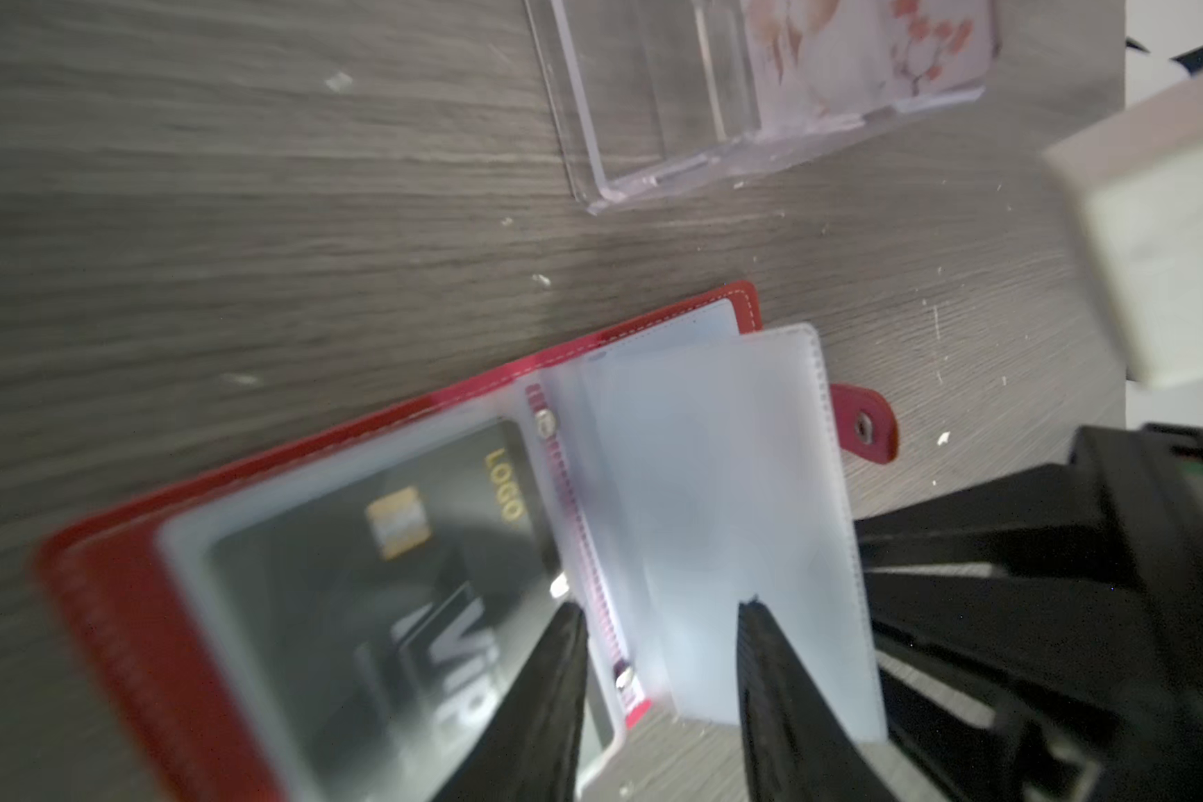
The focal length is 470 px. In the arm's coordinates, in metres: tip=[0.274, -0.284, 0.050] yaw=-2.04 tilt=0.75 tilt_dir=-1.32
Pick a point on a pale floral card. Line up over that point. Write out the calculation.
Pale floral card: pixel (877, 34)
Going straight down, the gripper lands at: (579, 584)
Gap right in the picture: about 0.055 m
Gap up in the picture: about 0.126 m
Picture right, in the arm's axes = (cos(yaw), sin(yaw)) = (cos(-2.04), sin(-2.04)) = (-0.452, -0.892)
Picture up, in the arm's axes = (-sin(yaw), cos(yaw)) = (0.892, -0.452)
Move = gap right * picture right + gap up * picture up = 0.055 * (-0.452, -0.892) + 0.126 * (0.892, -0.452) = (0.088, -0.106) m
New position = tip + move = (0.274, -0.284) + (0.088, -0.106) = (0.362, -0.390) m
Length of the move = sqrt(0.088^2 + (-0.106)^2) = 0.138 m
Lined up before the move (within 0.02 m)? 0.138 >= 0.02, so no
